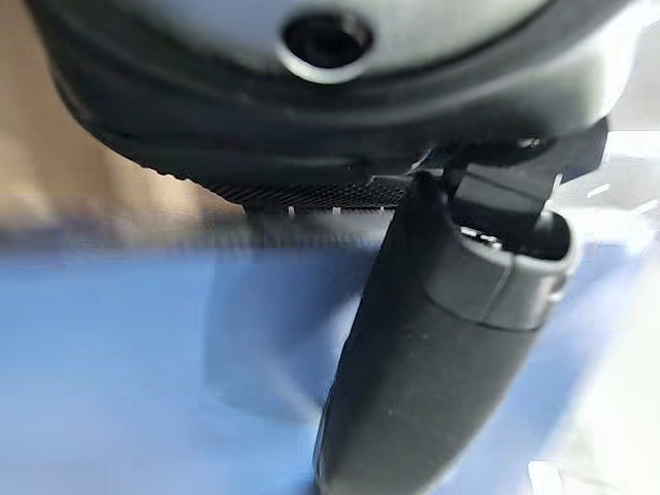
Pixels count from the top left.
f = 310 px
**Distance from camera to pixel (129, 415) minus distance to pixel (468, 376): what is it?
(A) 51 mm (B) 101 mm**
(A)

**In this picture, how far from the camera is pixel (467, 297)?
(A) 114 mm (B) 224 mm (C) 30 mm (D) 59 mm**
(D)

**Distance of pixel (272, 269) from camera < 60 mm?
(A) Yes (B) No**
(B)

**Which one is closer up, pixel (233, 380) or pixel (516, 126)?
(A) pixel (233, 380) (B) pixel (516, 126)**
(B)

**Find the depth of pixel (112, 338).
(A) 173 mm (B) 63 mm (C) 104 mm**
(C)

**I'm wondering how far pixel (233, 380) is from pixel (129, 415).
(A) 39 mm (B) 70 mm (C) 22 mm**
(A)

**I'd like to know the distance between pixel (272, 269) and pixel (516, 126).
(A) 43 mm (B) 290 mm (C) 153 mm (D) 81 mm**
(D)

**how far away is pixel (468, 376) from pixel (112, 338)
(A) 228 mm (B) 109 mm**
(B)

